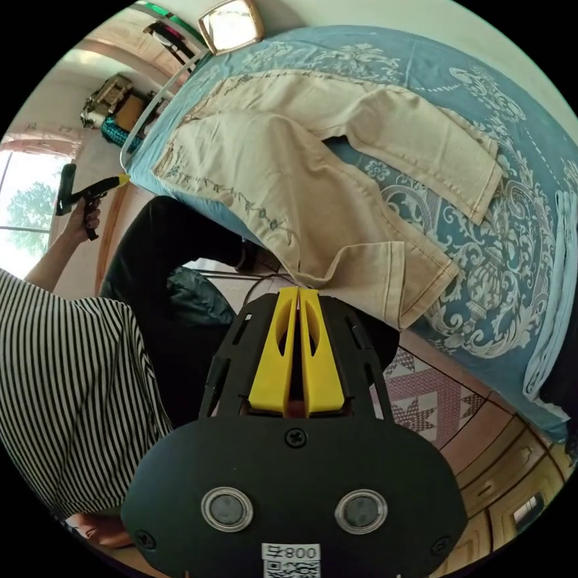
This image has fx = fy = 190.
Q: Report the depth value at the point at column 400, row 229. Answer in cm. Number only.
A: 21.4
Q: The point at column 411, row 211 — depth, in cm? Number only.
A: 20.9
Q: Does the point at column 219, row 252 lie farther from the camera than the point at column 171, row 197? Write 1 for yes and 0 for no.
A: 1
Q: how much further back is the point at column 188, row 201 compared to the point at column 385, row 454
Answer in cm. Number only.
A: 36.8
